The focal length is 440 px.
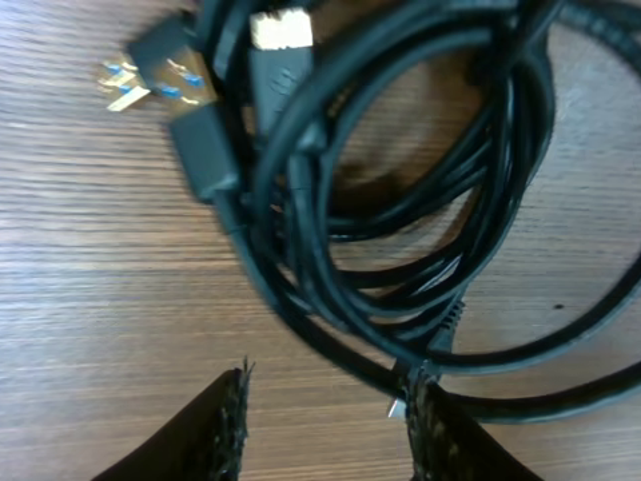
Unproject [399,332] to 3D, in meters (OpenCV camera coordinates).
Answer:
(0.028, 0.032, 0.153)

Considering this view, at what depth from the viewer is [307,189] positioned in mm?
100

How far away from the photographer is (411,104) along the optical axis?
0.455 feet

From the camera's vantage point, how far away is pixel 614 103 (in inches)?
5.82

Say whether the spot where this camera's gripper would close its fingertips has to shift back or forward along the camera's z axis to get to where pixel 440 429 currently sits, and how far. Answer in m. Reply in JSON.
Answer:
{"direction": "back", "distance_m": 0.026}

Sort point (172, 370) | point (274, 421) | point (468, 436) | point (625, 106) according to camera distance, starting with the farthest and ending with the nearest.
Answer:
point (274, 421)
point (172, 370)
point (625, 106)
point (468, 436)

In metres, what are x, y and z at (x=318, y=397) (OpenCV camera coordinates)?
(-0.001, 0.073, 0.201)

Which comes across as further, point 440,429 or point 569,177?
point 569,177

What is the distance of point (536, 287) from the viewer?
0.19m

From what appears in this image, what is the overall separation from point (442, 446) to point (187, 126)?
3.31 inches

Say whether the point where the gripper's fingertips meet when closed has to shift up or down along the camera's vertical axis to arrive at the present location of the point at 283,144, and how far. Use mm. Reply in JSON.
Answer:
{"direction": "up", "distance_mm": 55}

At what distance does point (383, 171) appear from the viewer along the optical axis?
0.15 metres

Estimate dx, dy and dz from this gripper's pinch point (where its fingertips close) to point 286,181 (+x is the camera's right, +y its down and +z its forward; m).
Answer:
(-0.010, -0.048, 0.005)

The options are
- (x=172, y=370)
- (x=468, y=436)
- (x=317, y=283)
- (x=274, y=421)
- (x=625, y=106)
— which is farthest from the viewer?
(x=274, y=421)

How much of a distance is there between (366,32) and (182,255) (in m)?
0.10

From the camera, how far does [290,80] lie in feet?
0.30

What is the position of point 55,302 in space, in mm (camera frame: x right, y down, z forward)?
(-95, 22, 157)

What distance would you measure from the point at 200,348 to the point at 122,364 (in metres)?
0.03

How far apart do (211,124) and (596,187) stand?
5.80 inches

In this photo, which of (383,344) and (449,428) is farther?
(383,344)

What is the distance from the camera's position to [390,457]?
23.4cm

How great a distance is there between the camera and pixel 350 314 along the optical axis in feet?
0.40

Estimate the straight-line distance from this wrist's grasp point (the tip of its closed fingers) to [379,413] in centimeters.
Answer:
13.3

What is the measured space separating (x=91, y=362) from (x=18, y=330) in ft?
0.09

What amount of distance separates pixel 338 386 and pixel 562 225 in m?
0.12

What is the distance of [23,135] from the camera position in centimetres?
12.8
